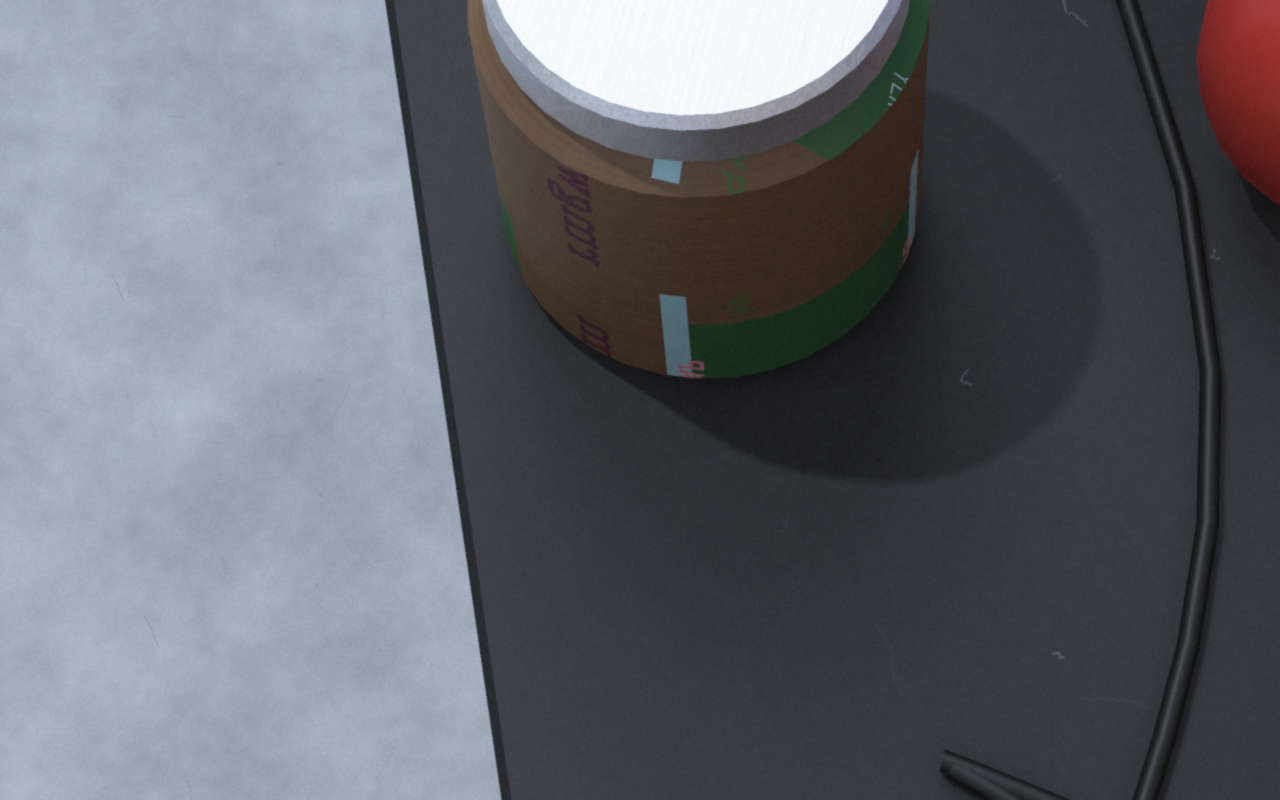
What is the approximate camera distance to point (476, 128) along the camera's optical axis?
0.693m

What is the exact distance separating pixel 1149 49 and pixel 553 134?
156mm

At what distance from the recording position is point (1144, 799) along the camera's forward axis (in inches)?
24.25

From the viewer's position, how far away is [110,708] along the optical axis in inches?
58.70

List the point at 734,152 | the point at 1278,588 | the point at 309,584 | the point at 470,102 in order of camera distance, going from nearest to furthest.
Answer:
the point at 734,152 → the point at 1278,588 → the point at 470,102 → the point at 309,584

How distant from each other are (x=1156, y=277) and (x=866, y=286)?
0.064 metres

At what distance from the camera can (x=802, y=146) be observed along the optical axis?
1.939ft

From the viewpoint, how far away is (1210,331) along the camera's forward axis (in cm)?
65.8

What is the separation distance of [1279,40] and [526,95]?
148 mm

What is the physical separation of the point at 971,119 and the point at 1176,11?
51mm

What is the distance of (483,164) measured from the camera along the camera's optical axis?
68.9 centimetres

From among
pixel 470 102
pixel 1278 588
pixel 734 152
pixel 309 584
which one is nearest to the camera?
pixel 734 152

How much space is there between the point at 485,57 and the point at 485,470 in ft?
0.309

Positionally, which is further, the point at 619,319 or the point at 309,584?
the point at 309,584

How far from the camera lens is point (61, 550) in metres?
1.527

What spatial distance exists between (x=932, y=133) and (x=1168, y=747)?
0.144 m

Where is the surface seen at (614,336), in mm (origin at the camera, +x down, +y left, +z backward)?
(-13, 5, -651)

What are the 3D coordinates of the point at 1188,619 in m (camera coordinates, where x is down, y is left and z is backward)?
(0.042, -0.106, -0.632)

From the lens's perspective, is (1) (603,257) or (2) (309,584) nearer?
(1) (603,257)

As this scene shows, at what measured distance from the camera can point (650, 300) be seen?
2.068 feet

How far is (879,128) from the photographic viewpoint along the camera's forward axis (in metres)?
0.600

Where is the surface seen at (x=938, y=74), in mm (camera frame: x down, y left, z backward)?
(-69, -63, -693)
